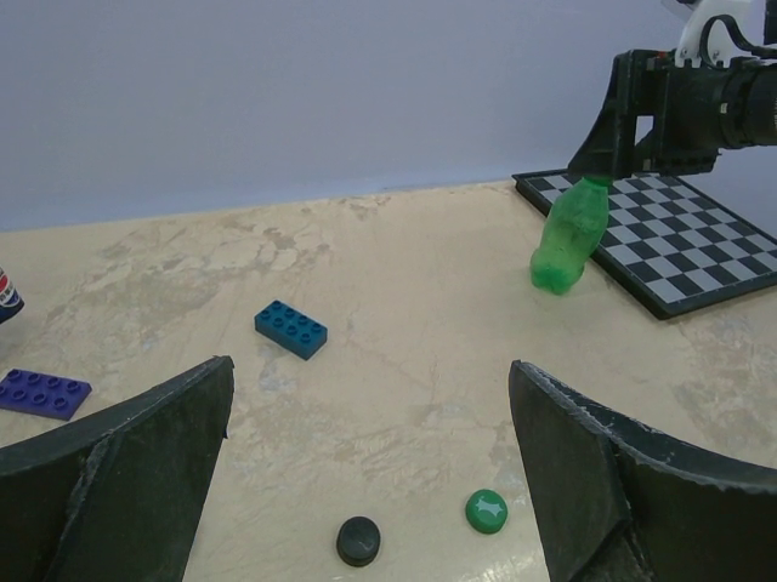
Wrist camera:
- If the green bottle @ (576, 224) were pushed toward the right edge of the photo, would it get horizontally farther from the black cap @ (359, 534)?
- Yes
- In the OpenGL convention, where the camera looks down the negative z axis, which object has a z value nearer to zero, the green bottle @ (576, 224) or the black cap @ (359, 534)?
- The black cap
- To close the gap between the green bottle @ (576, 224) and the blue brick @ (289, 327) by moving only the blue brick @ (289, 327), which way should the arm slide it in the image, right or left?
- Right
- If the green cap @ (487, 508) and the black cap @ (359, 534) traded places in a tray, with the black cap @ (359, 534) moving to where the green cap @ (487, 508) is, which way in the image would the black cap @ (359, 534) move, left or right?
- Right
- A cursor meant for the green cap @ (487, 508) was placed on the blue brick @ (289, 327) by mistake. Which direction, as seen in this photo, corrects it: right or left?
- Right
